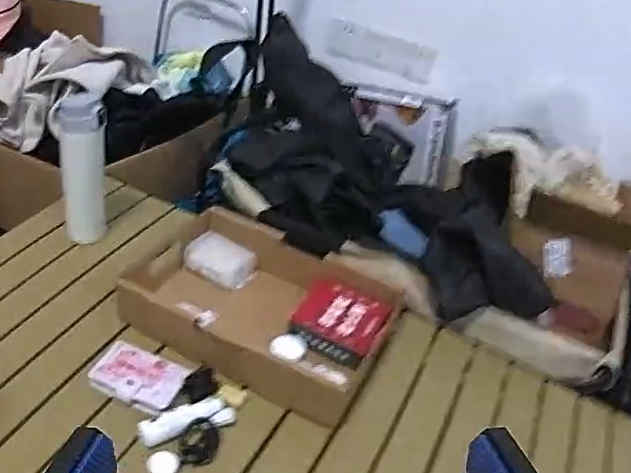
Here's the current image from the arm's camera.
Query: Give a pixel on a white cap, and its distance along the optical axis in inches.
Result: x=161, y=464, 21.4 in
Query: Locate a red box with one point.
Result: x=343, y=321
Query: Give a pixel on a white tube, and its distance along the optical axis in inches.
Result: x=181, y=419, 22.4 in
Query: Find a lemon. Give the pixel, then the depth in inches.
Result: No lemon in view, so I can't say.
